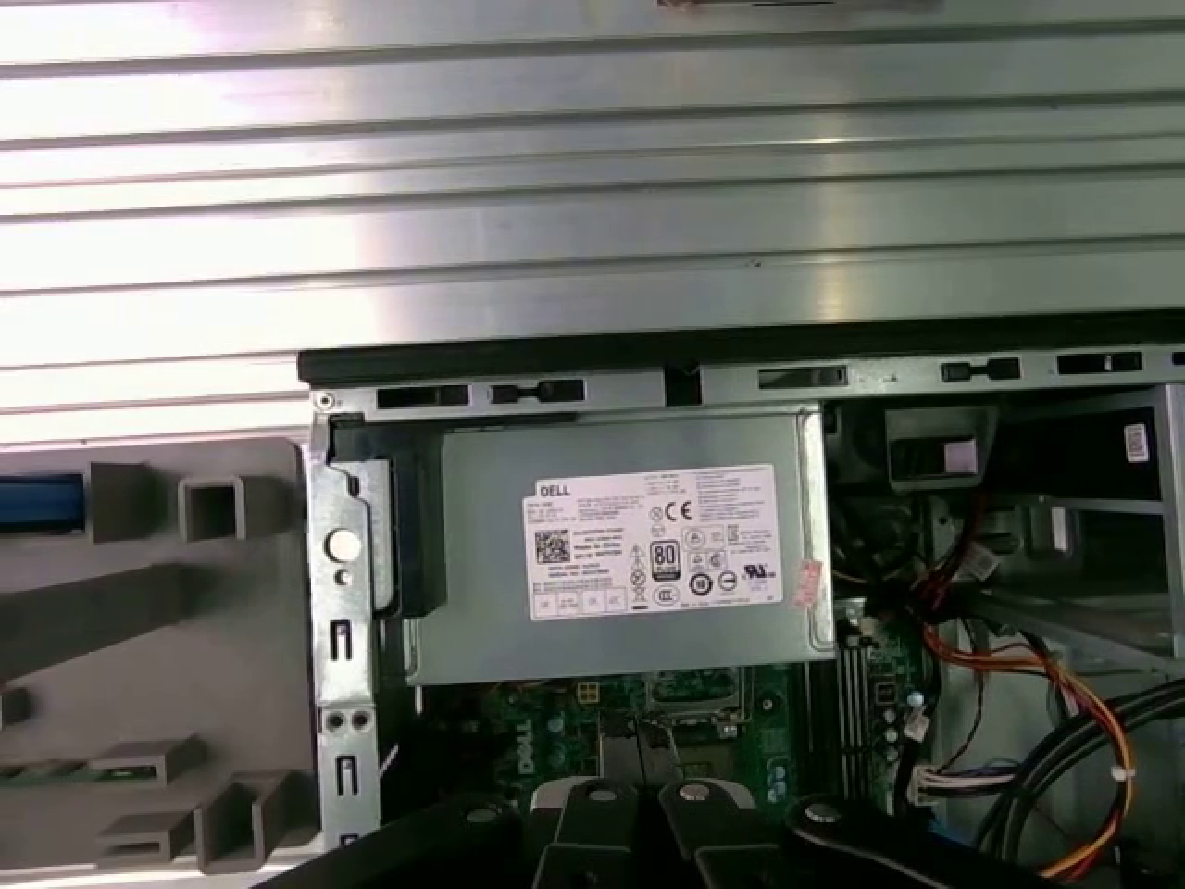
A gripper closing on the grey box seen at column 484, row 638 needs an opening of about 0.075 m.
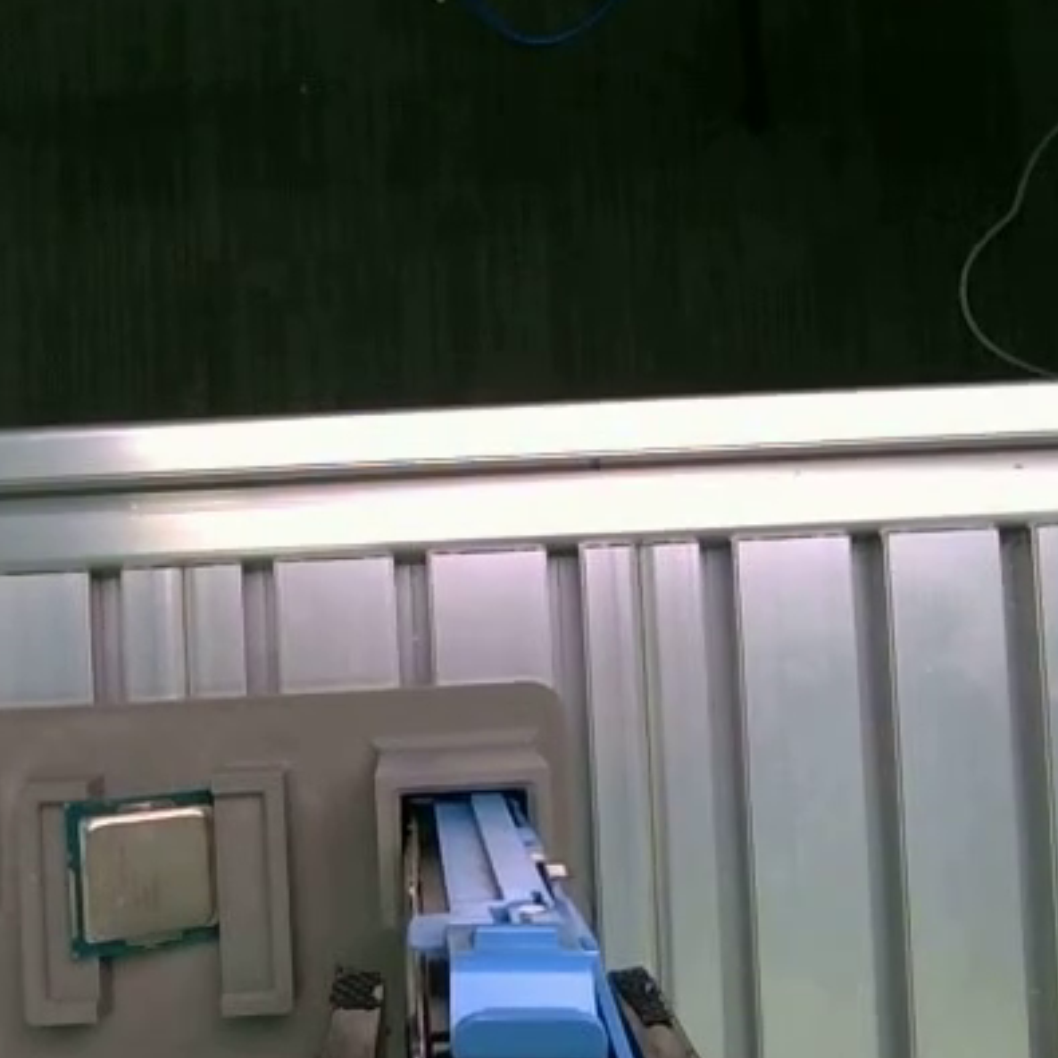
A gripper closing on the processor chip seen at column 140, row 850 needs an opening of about 0.034 m.
